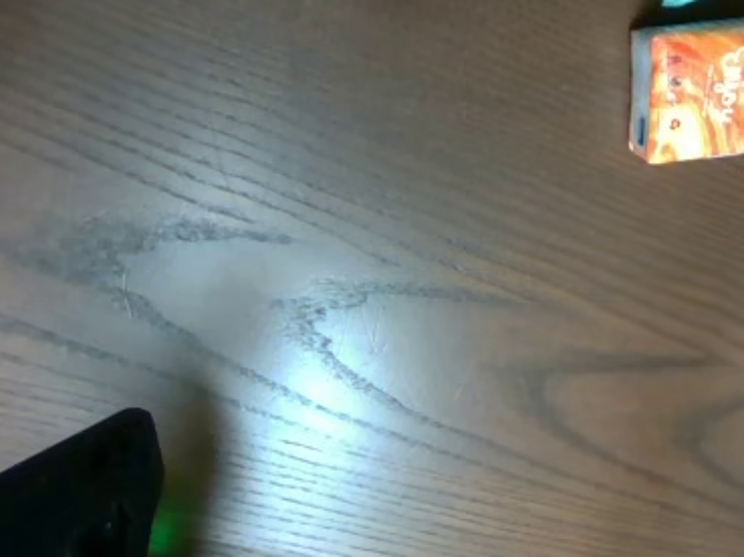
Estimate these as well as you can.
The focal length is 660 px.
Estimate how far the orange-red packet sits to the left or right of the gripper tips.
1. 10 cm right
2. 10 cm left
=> 1
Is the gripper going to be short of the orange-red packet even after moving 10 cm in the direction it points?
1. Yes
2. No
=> 1
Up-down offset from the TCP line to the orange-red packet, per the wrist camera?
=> 1 cm up
